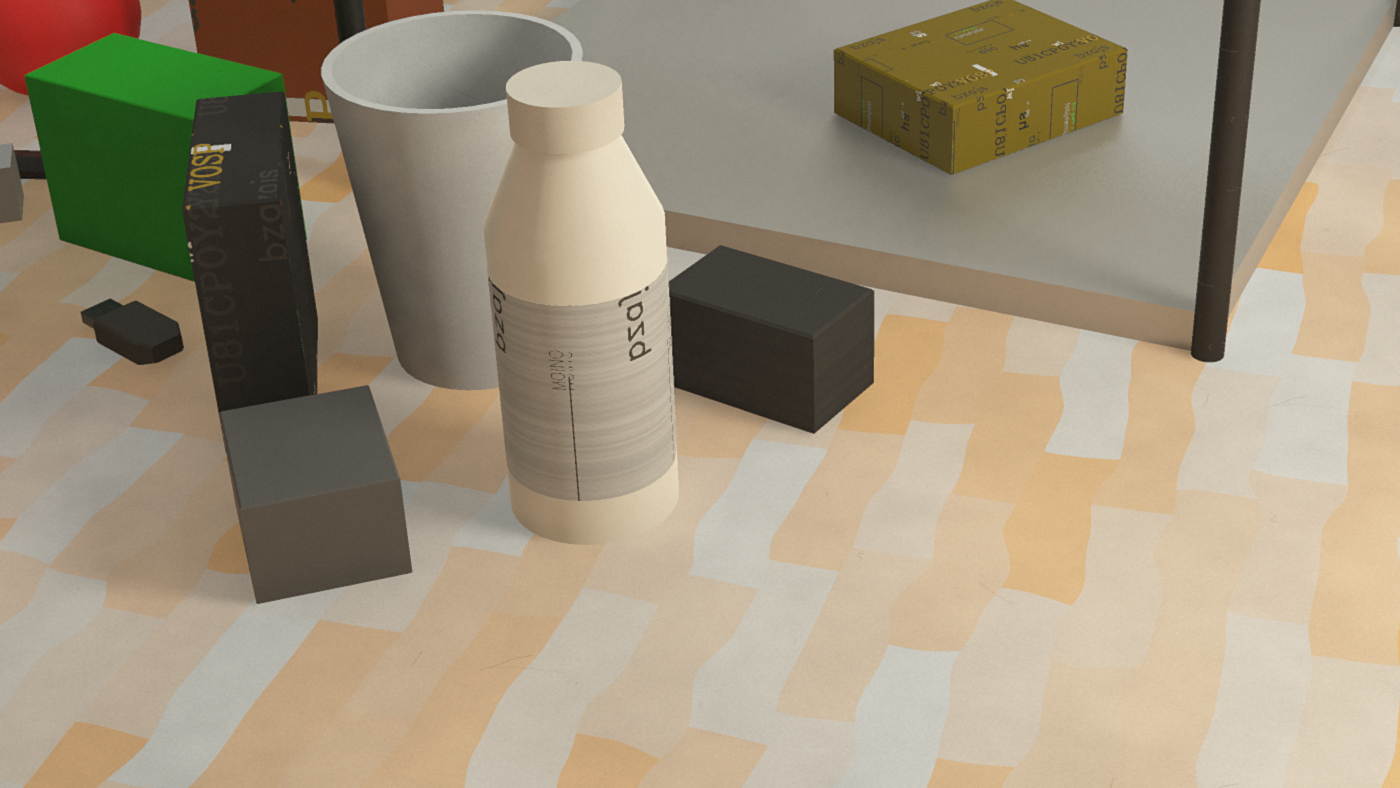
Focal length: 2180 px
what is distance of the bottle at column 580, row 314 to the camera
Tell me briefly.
0.572 m or so.
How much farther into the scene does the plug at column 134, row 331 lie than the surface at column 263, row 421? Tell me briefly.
The gap is 0.092 m.
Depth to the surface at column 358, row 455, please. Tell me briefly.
Estimated at 0.596 m.
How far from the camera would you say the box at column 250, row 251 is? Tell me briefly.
Depth: 0.624 m.
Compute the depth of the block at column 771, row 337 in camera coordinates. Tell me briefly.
0.646 m, roughly.
